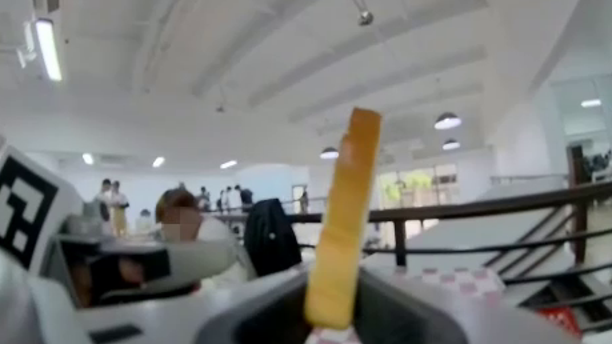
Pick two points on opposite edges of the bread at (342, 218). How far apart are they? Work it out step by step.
Physical size ≈ 2.1 cm
Edge pixels: (324, 216), (366, 222)
Size in the image = √((366 - 324)² + (222 - 216)²) = 42 px
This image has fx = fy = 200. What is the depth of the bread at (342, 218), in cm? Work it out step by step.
Depth = focal length · physical size / size in the image = 200 · 2.1 / 42 = 10.0 cm
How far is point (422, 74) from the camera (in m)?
3.662
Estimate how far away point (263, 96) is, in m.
4.244
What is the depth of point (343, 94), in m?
4.526
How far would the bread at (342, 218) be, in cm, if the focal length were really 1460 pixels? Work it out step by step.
Depth = focal length · physical size / size in the image = 1460 · 2.1 / 42 = 73.0 cm
